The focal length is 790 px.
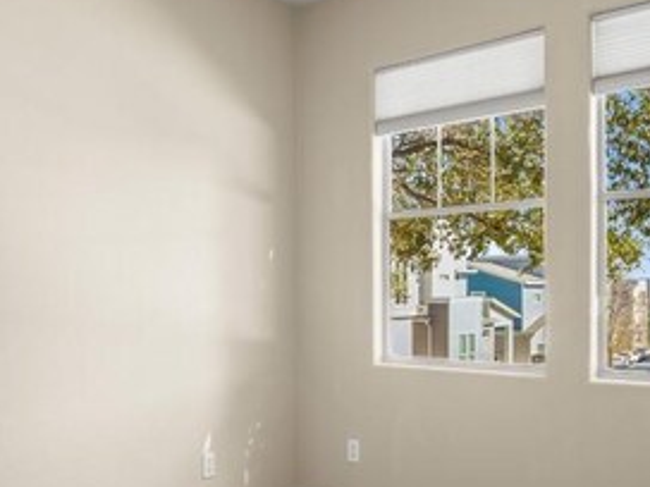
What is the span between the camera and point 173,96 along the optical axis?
3.76 meters

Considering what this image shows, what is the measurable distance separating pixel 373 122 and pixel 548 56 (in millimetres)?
979

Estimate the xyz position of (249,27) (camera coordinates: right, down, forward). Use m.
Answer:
(-0.40, -1.13, 4.21)

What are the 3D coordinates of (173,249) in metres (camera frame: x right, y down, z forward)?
(-0.72, 0.03, 3.72)

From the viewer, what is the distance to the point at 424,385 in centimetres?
391

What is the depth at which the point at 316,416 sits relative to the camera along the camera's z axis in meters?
4.33

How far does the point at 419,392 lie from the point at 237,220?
1265 millimetres

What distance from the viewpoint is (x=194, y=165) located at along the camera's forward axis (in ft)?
12.6

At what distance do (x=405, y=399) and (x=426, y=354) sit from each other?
0.26 metres

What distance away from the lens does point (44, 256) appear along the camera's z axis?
124 inches

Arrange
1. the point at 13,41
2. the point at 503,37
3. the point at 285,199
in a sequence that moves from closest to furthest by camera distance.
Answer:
the point at 13,41 → the point at 503,37 → the point at 285,199

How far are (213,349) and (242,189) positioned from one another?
84 centimetres

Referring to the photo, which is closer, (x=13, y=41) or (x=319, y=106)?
(x=13, y=41)

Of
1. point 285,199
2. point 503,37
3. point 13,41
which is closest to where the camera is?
point 13,41

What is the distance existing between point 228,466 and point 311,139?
1.82m

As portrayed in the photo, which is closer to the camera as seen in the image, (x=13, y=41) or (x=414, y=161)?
(x=13, y=41)

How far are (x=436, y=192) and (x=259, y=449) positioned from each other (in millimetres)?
1634

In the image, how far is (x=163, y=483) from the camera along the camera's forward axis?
3604mm

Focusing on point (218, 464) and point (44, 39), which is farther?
point (218, 464)

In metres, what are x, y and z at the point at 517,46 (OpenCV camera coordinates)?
(0.87, -0.89, 3.70)

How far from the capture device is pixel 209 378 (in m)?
3.88

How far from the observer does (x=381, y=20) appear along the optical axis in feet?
13.6

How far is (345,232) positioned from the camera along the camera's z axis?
13.9ft
